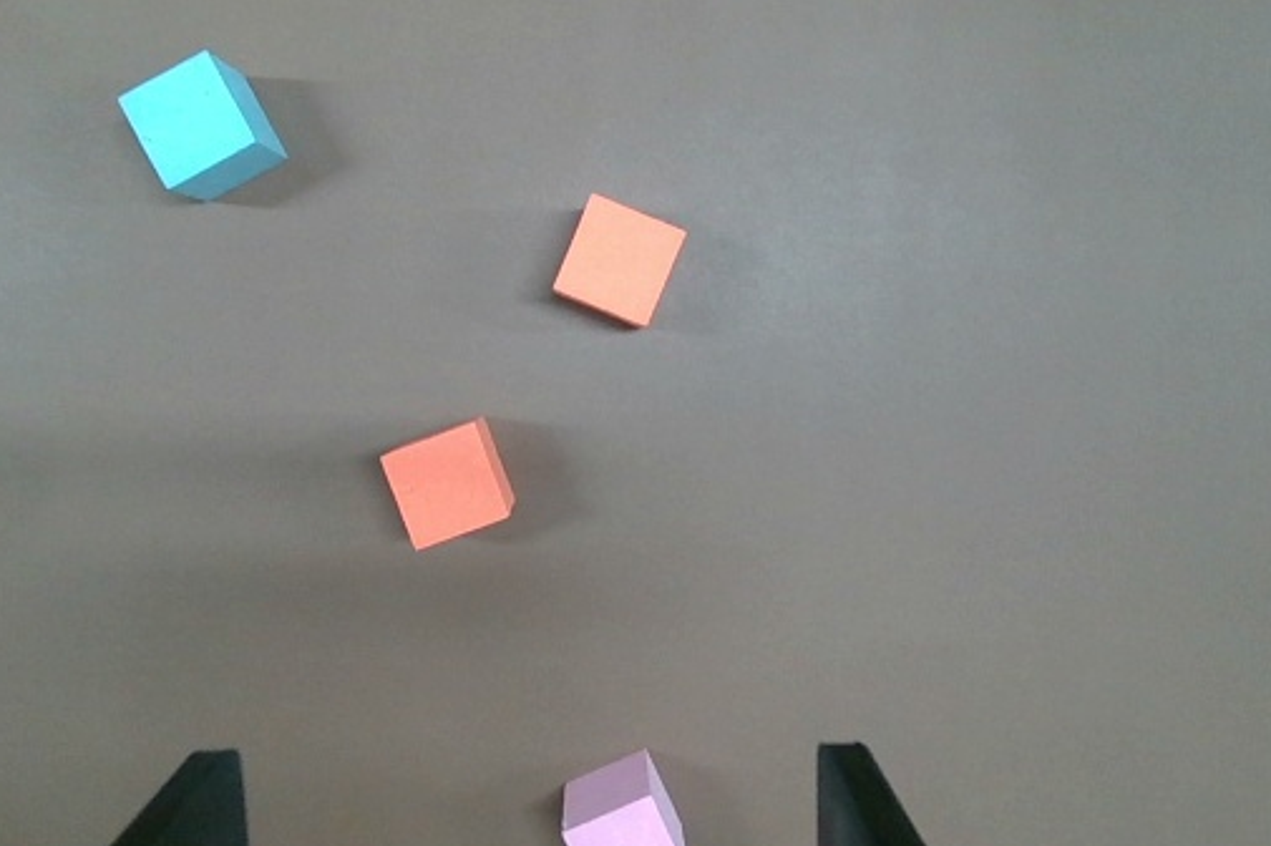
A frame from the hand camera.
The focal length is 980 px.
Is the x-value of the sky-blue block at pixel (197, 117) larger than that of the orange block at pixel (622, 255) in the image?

No.

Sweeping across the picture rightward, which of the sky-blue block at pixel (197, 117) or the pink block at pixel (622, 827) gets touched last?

The pink block.

